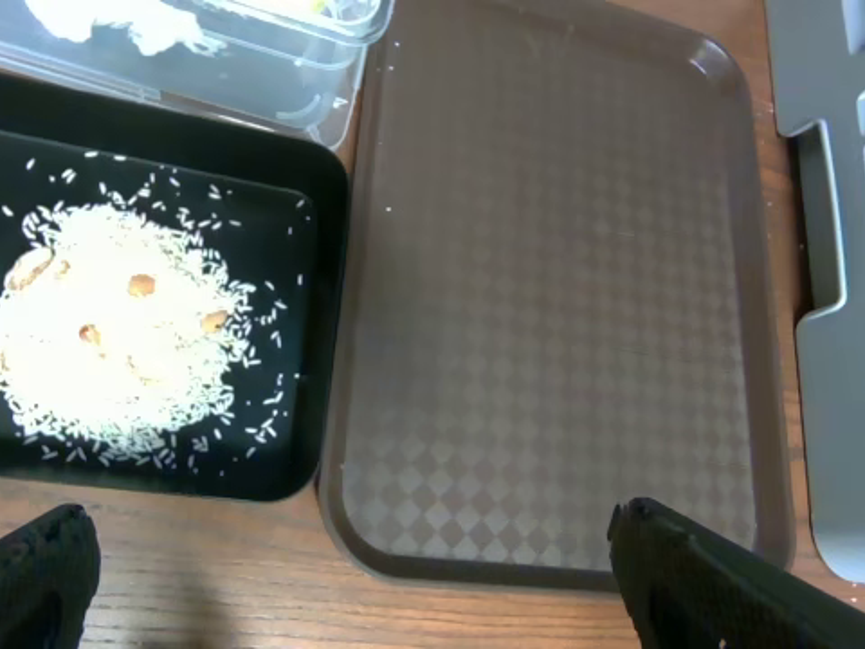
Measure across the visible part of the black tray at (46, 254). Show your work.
Physical size ≈ 19.1 cm
Edges: (25, 476), (63, 89)
Size in the image = √((63 − 25)² + (476 − 89)²) = 389 px
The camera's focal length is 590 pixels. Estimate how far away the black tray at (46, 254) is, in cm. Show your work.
Depth = focal length × physical size ÷ size in the image = 590 × 19.1 ÷ 389 = 29.0 cm
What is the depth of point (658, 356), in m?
0.38
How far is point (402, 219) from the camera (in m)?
0.36
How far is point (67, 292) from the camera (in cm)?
29.6
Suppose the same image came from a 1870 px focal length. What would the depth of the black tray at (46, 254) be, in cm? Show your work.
Depth = focal length × physical size ÷ size in the image = 1870 × 19.1 ÷ 389 = 91.8 cm
